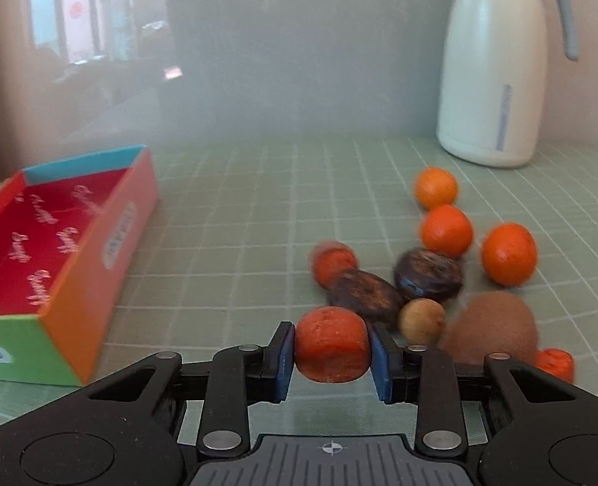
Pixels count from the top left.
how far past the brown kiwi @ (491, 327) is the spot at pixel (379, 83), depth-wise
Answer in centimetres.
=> 31.2 cm
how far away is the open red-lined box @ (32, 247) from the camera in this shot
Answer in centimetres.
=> 30.9 cm
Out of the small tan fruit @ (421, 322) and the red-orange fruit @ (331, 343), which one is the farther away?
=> The small tan fruit
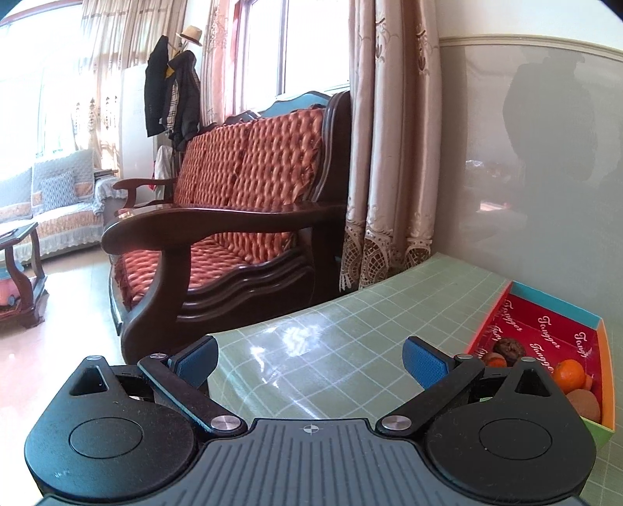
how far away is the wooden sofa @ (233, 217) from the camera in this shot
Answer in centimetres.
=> 56.7 cm
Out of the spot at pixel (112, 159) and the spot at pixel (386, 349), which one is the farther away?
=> The spot at pixel (112, 159)
